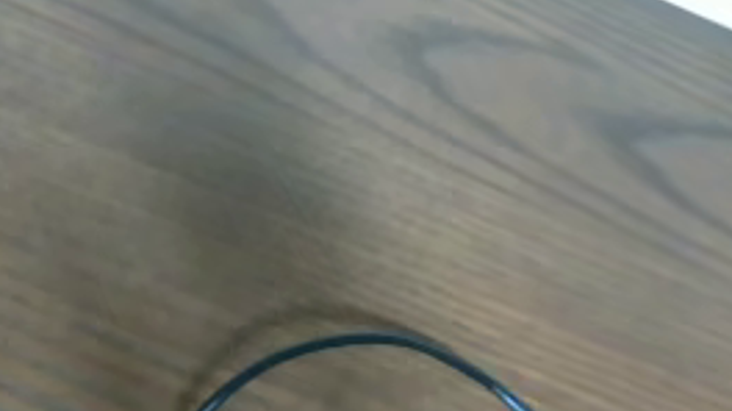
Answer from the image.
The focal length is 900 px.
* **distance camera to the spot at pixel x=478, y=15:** 462 millimeters
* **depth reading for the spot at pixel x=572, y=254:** 413 millimeters
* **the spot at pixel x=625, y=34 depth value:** 494 millimeters
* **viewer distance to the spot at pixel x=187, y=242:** 347 millimeters
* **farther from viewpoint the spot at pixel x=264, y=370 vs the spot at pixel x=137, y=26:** The spot at pixel x=137, y=26
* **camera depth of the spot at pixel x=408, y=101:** 421 millimeters
